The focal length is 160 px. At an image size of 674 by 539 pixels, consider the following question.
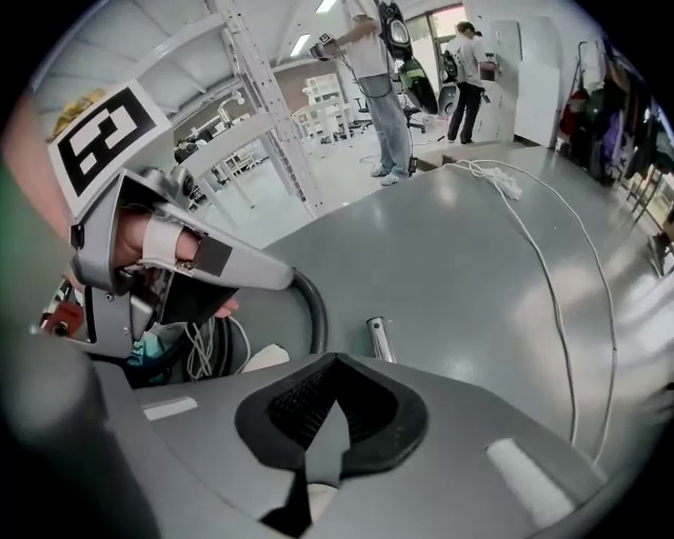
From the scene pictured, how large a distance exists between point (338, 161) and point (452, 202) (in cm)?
194.3

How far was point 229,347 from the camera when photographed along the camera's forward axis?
349 millimetres

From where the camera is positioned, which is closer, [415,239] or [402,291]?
[402,291]

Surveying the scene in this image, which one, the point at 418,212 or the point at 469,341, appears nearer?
the point at 469,341

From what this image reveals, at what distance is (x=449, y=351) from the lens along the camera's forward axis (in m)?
0.242

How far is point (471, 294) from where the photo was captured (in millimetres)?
282

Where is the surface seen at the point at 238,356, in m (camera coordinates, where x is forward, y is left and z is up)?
(0.354, 0.257, -0.215)

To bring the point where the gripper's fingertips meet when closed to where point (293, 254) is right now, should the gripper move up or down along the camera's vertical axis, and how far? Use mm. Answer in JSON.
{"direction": "up", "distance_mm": 120}

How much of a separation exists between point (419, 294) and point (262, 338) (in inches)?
15.32

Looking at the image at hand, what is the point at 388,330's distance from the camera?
301 millimetres

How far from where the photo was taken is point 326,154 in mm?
2270

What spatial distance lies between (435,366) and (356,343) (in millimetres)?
156

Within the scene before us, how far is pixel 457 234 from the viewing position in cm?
37.2

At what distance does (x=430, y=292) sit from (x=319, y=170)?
2125 mm

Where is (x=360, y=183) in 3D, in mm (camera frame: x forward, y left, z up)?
(1332, -225, 836)

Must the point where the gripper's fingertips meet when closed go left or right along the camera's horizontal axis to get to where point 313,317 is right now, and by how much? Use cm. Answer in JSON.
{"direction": "left", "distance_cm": 4.2}

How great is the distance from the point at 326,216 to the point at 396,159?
92.7cm

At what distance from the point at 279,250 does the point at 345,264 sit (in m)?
0.258

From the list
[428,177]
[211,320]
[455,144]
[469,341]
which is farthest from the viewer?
[455,144]

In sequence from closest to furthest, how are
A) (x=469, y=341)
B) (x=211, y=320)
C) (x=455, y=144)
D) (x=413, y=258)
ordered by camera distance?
1. (x=469, y=341)
2. (x=413, y=258)
3. (x=211, y=320)
4. (x=455, y=144)

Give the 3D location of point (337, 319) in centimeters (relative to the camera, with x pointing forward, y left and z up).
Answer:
(34.5, -0.3, -9.9)

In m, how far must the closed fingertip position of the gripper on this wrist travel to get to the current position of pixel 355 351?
0.219

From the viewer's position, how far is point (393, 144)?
92.1 cm

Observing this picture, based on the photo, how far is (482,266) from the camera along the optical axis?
30.2 centimetres

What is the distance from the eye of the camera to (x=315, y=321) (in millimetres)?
327

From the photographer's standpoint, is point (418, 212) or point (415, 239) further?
point (418, 212)

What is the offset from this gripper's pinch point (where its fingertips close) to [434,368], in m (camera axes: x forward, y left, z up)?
(0.129, -0.184, -0.117)
